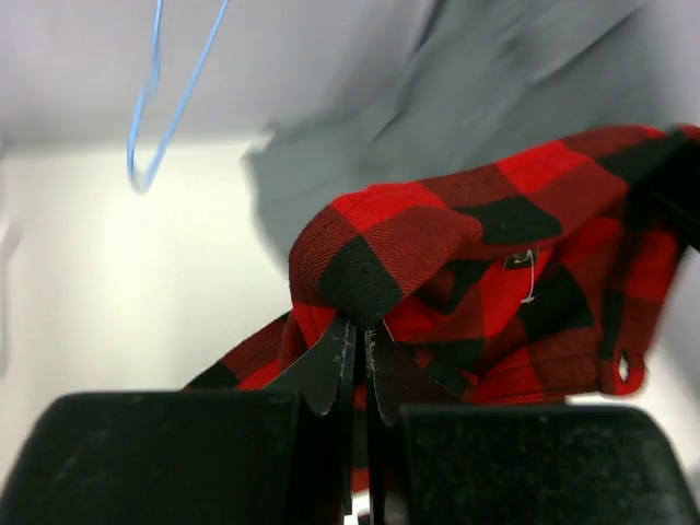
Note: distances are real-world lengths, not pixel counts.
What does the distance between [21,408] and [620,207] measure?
22.52 inches

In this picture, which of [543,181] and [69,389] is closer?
[543,181]

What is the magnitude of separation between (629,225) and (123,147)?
0.692m

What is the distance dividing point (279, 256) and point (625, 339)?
0.478 meters

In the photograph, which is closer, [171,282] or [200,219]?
[171,282]

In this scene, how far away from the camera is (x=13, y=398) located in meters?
0.452

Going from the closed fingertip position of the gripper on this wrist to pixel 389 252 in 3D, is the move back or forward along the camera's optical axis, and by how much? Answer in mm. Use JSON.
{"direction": "back", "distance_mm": 25}

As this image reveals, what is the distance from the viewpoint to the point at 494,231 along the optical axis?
147 mm

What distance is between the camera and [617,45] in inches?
15.39

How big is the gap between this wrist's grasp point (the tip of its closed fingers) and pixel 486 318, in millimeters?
86

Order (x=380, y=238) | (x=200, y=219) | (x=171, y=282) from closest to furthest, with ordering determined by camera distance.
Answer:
(x=380, y=238) < (x=171, y=282) < (x=200, y=219)

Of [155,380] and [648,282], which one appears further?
[155,380]

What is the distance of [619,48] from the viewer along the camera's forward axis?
1.279 feet

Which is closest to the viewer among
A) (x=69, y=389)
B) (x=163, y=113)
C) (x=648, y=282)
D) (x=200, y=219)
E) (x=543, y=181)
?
(x=543, y=181)

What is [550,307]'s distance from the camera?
220 mm

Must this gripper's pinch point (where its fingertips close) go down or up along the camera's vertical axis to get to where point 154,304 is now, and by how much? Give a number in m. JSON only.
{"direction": "down", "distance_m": 0.034}

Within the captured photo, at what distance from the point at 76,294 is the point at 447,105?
0.549 metres

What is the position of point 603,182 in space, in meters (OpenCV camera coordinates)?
(0.099, -0.032, 0.169)

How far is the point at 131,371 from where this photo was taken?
0.494m

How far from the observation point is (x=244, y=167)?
694 millimetres

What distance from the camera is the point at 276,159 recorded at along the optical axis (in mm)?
714

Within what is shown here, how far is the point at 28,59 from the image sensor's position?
537 mm

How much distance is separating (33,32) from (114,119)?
15.1 cm

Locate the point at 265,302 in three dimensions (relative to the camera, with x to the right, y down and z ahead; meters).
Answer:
(-0.123, 0.053, 0.580)

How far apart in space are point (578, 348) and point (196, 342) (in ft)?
1.460

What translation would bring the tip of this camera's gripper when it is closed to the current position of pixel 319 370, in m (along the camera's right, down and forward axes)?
(-0.009, 0.004, -0.058)

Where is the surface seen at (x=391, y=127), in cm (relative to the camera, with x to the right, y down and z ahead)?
(5.7, -21.8, 68.5)
